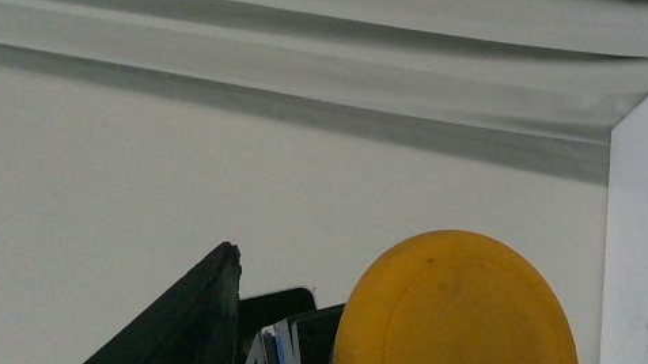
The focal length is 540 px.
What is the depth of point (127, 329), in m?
0.07
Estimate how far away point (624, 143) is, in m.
0.80
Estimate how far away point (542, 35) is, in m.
0.62
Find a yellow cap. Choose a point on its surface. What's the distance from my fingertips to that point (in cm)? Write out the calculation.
Where the fingertips would meet: pixel (437, 244), depth ≈ 10.0 cm
Yellow cap: pixel (454, 342), depth ≈ 8.2 cm
Forward = object depth - fingertip depth = 8.2 - 10.0 = -1.8 cm
Right of the fingertips ≈ 0.1 cm
Down from the fingertips ≈ 1.1 cm
Distance = √(forward² + right² + down²) = √((-1.8)² + 0.1² + 1.1²) = 2.1 cm
